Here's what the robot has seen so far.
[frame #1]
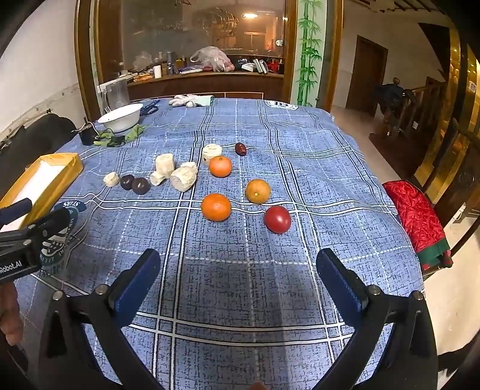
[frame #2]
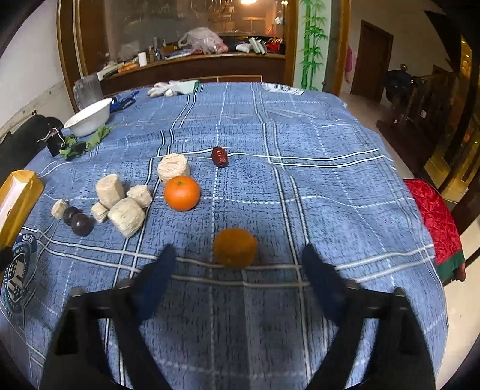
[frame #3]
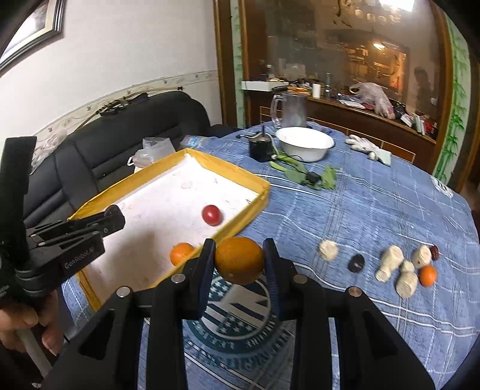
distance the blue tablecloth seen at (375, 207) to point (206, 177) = 352 mm
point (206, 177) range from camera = 382 mm
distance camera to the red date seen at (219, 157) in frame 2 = 215 mm
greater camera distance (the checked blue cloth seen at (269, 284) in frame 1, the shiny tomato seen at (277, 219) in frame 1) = the shiny tomato
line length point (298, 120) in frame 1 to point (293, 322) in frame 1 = 487 mm
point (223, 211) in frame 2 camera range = 175 mm
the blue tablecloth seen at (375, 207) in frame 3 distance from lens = 286 mm
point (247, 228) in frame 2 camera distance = 162 mm
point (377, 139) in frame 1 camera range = 2194 mm
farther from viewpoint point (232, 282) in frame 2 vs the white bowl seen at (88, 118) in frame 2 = the white bowl seen at (88, 118) in frame 2
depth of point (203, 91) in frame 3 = 1361 mm
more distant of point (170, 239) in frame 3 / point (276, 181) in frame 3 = point (276, 181) in frame 3
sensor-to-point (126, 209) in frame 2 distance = 146 mm
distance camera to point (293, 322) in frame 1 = 133 mm
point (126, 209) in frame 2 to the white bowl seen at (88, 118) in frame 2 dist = 339 mm
